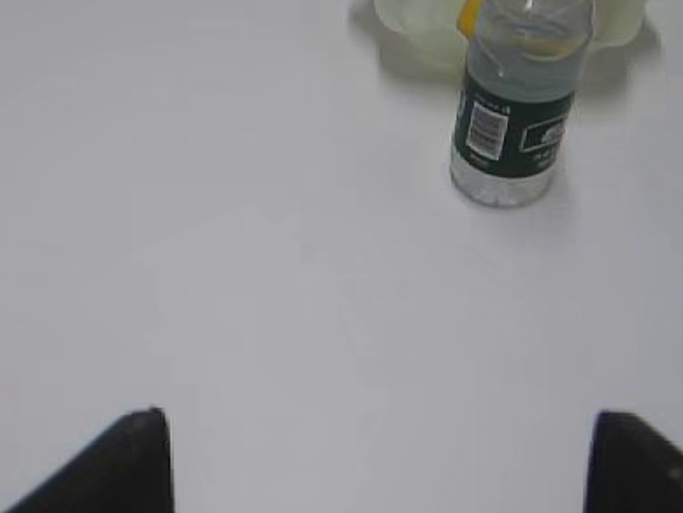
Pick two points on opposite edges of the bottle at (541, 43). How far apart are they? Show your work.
Real span ≈ 5.5 cm
Opposite edges: (474, 25), (584, 55)
Span in the image = √((584 − 474)² + (55 − 25)²) = 114 px
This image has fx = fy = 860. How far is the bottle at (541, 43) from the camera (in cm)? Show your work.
Depth = focal length × real span / span in the image = 860 × 5.5 / 114 = 41.5 cm
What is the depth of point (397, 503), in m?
0.363
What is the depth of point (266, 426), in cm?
38.5
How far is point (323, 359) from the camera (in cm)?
41.0
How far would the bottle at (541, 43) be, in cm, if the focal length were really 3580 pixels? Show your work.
Depth = focal length × real span / span in the image = 3580 × 5.5 / 114 = 172.7 cm
